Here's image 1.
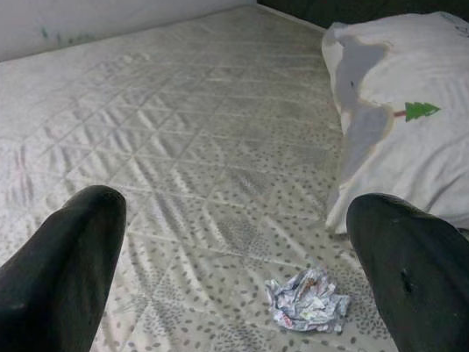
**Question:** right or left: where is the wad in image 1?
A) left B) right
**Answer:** B)

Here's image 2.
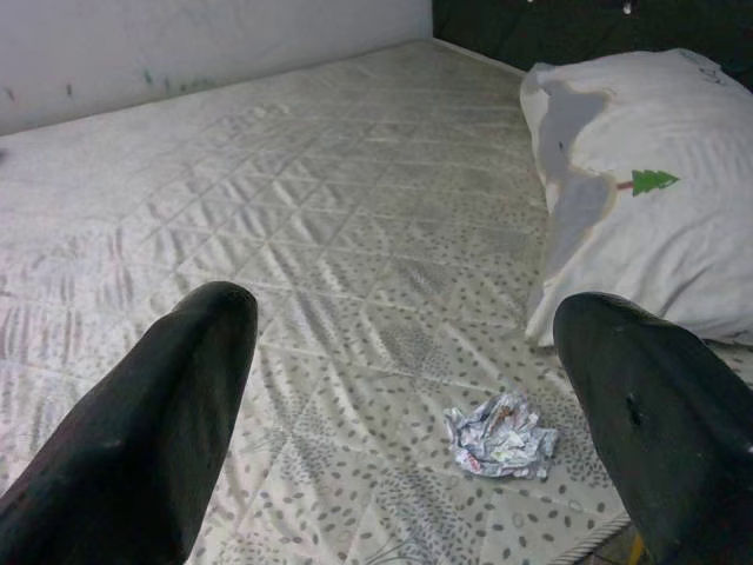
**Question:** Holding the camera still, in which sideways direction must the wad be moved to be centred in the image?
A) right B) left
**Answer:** B)

